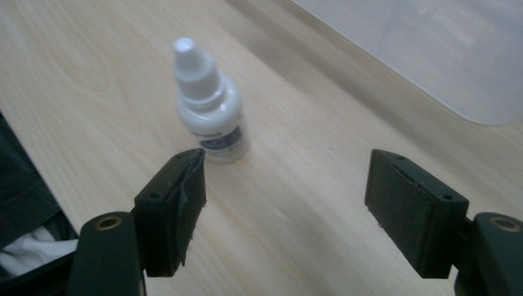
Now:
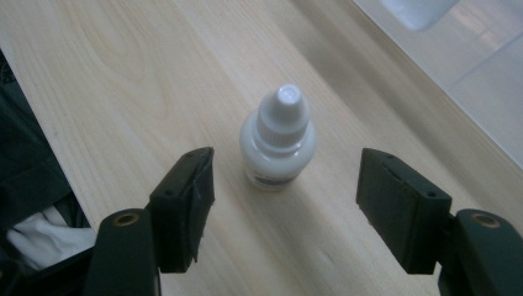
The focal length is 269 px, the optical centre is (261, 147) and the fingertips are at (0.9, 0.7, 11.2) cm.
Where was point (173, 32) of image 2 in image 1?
[130, 46]
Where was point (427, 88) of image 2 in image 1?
[358, 55]
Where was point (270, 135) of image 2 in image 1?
[189, 88]
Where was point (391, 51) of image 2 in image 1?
[322, 30]
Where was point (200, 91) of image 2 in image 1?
[157, 90]
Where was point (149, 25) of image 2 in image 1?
[110, 44]
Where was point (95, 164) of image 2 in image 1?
[68, 166]
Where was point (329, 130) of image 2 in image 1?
[274, 103]
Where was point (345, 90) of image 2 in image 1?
[285, 69]
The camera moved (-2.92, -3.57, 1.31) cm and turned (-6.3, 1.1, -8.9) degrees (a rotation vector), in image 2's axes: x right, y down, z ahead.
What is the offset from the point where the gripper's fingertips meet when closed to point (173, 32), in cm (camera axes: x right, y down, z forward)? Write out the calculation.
Same point in image 1: (130, 46)
Lens distortion: small
With the camera's turn undone = (130, 46) rotated by (6.3, -1.1, 8.9) degrees = (137, -12)
Shift in y = -12 - 32 = -44 px
Pixels from centre = -12 - 147 = -159 px
Depth = (focal length × move down - pixels from centre × move ahead) / shift = (269 × (-3.57) - (-159) × 1.31) / (-44) = (-960.33 - (-208.29)) / (-44) = -752.04 / (-44) = 17.1 cm
Right of the camera = (x - centre x) × depth / focal length = (173 - 261) × 17.1 / 269 = -5.6 cm
Down from the camera = (y - centre y) × depth / focal length = (32 - 147) × 17.1 / 269 = -7.3 cm
From the fingertips = (right, down, depth) - fingertips = (-5.6, -7.3, 17.1) - (0.9, 0.7, 11.2) = (-6.5, -8.0, 5.9) cm
Would closing now pinch that exact spot? no
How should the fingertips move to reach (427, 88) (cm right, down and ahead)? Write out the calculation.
Same point in image 1: (358, 55)
Lens distortion: small
With the camera's turn undone = (358, 55) rotated by (6.3, -1.1, 8.9) degrees = (372, 38)
Shift in x = 372 - 427 = -55 px
Pixels from centre = 372 - 261 = 111 px
Depth = (focal length × move right - pixels from centre × move ahead) / shift = (269 × (-2.92) - 111 × 1.31) / (-55) = (-785.48 - 145.41) / (-55) = -930.89 / (-55) = 16.9 cm
Right of the camera ≈ 10.6 cm
Down from the camera ≈ -3.8 cm
From the fingertips = (right, down, depth) - fingertips = (10.6, -3.8, 16.9) - (0.9, 0.7, 11.2) = (9.7, -4.5, 5.7) cm
Would closing now pinch that exact spot? no
